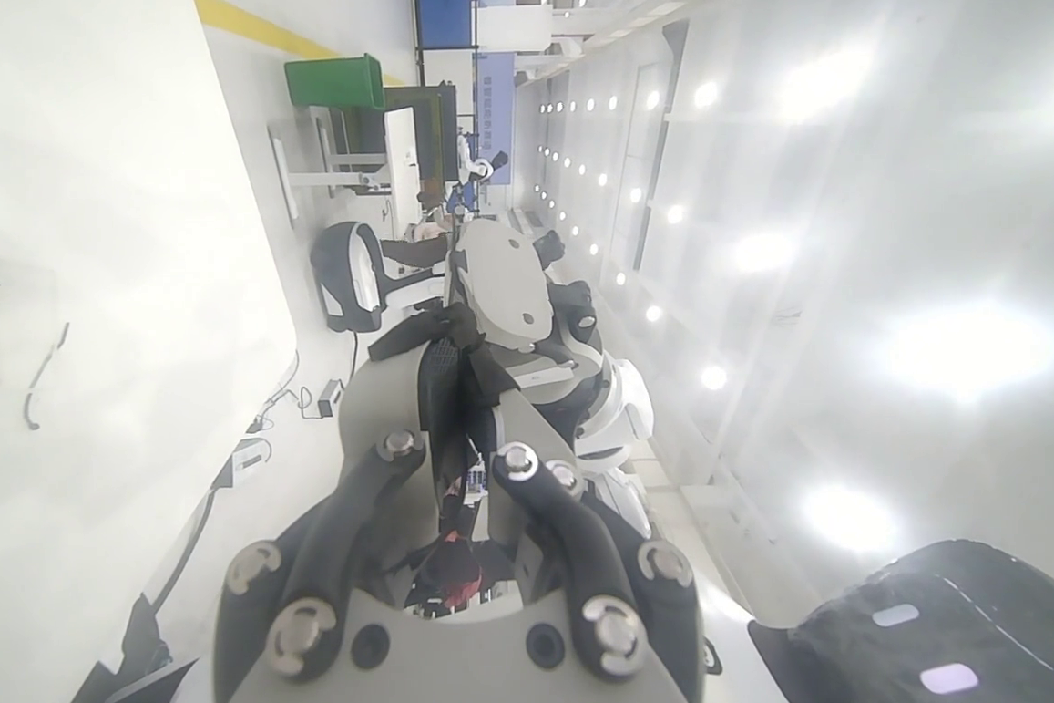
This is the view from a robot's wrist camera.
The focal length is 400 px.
Quick one: depth of the green bin at x=334, y=83?
Answer:
About 2.16 meters
What's your best estimate of how long the green bin at x=334, y=83 is?
Answer:
About 0.50 meters
